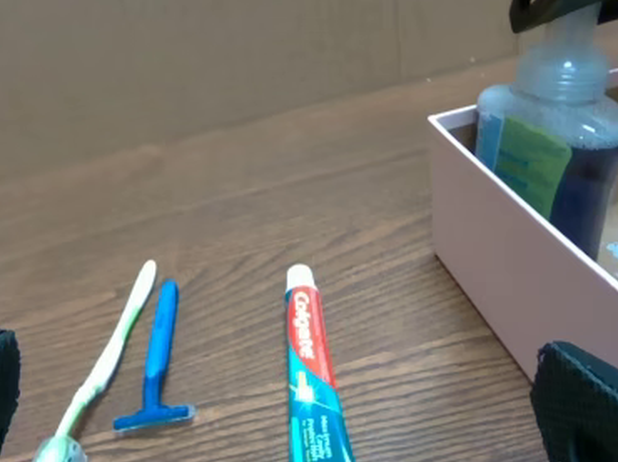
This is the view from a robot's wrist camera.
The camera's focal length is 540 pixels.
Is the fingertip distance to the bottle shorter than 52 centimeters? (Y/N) Y.
